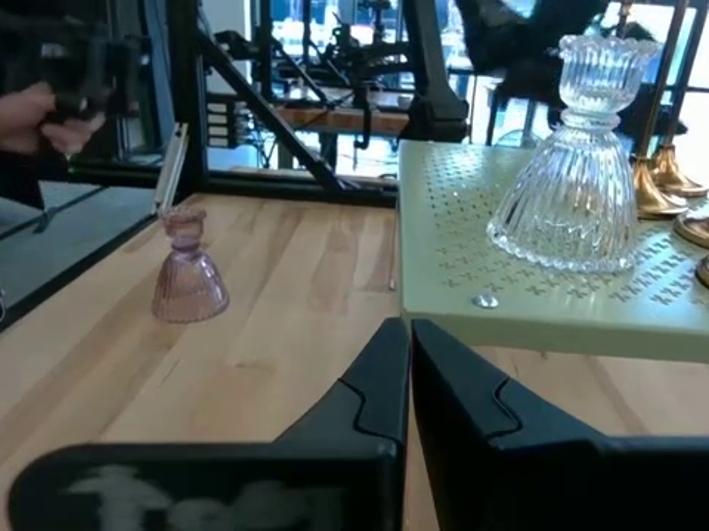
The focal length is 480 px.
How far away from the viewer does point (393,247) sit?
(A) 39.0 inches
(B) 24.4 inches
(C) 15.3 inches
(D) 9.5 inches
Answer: (B) 24.4 inches
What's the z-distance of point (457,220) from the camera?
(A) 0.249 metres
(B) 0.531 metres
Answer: (A) 0.249 metres
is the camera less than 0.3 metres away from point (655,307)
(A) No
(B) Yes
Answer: (B) Yes
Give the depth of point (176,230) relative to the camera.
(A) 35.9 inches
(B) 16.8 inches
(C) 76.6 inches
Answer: (B) 16.8 inches
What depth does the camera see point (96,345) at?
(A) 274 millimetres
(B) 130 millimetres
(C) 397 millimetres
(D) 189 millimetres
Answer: (C) 397 millimetres
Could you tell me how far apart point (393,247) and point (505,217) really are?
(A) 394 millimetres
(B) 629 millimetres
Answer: (A) 394 millimetres
